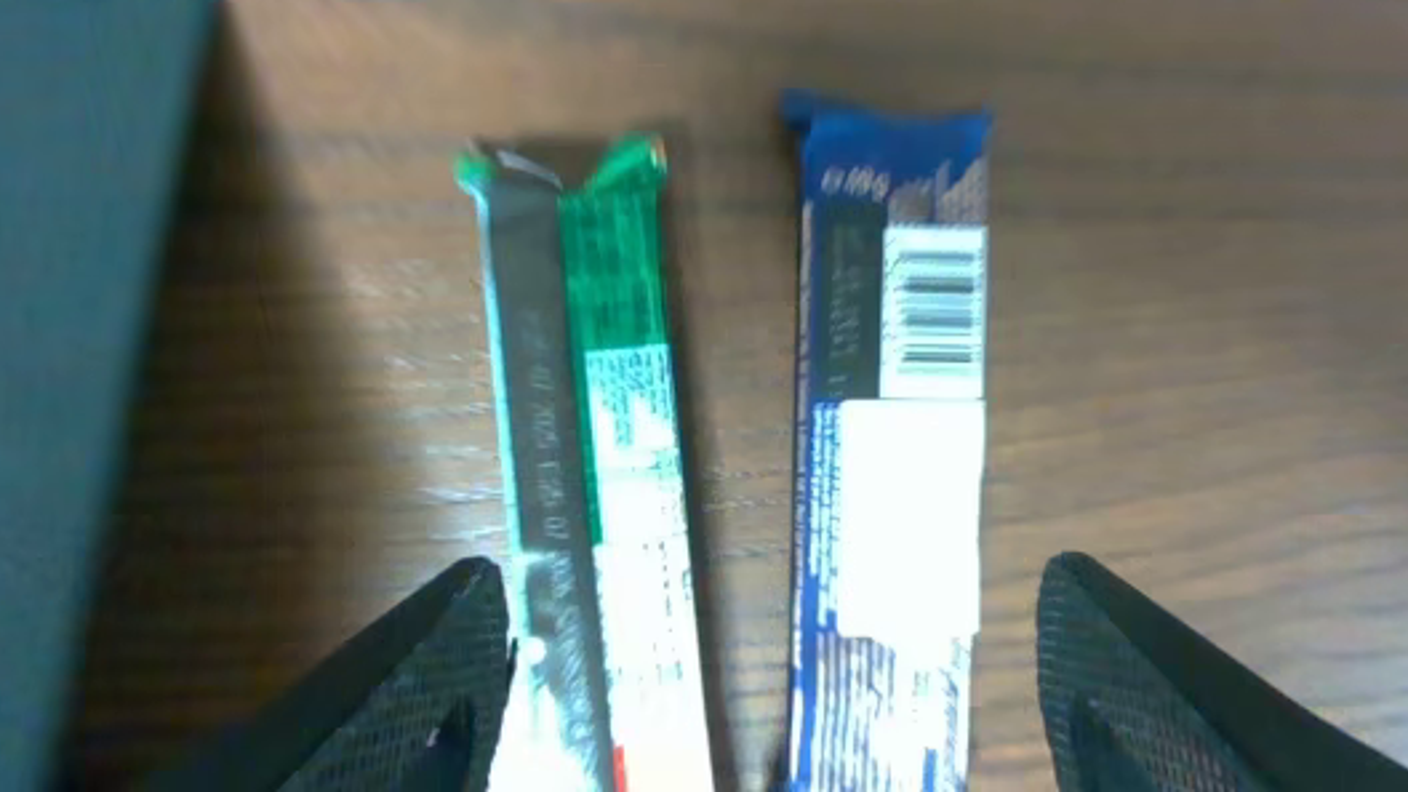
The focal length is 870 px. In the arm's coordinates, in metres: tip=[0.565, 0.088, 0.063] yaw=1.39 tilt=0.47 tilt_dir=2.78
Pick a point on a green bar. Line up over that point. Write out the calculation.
Green bar: at (582, 529)
Where the gripper would land: (728, 505)
Gap right in the picture: about -0.026 m
Gap up in the picture: about -0.003 m
Picture right, in the arm's axes = (cos(yaw), sin(yaw)) = (cos(1.39), sin(1.39)) = (0.180, 0.984)
Picture up, in the arm's axes = (-sin(yaw), cos(yaw)) = (-0.984, 0.180)
Move = gap right * picture right + gap up * picture up = -0.026 * (0.180, 0.984) + (-0.003) * (-0.984, 0.180) = (-0.002, -0.026) m
Goal = tip + move = (0.565, 0.088) + (-0.002, -0.026) = (0.563, 0.062) m
Length of the move = sqrt((-0.002)^2 + (-0.026)^2) = 0.026 m
Lined up before moving (within 0.02 m)? 0.026 >= 0.02, so no
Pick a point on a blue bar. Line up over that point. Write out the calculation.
Blue bar: at (900, 446)
Where the gripper would land: (728, 505)
Gap right in the picture: about 0.030 m
Gap up in the picture: about 0.013 m
Picture right, in the arm's axes = (cos(yaw), sin(yaw)) = (cos(1.39), sin(1.39)) = (0.180, 0.984)
Picture up, in the arm's axes = (-sin(yaw), cos(yaw)) = (-0.984, 0.180)
Move = gap right * picture right + gap up * picture up = 0.030 * (0.180, 0.984) + 0.013 * (-0.984, 0.180) = (-0.007, 0.032) m
Goal = tip + move = (0.565, 0.088) + (-0.007, 0.032) = (0.558, 0.120) m
Length of the move = sqrt((-0.007)^2 + 0.032^2) = 0.033 m
Lined up before moving (within 0.02 m)? 0.033 >= 0.02, so no
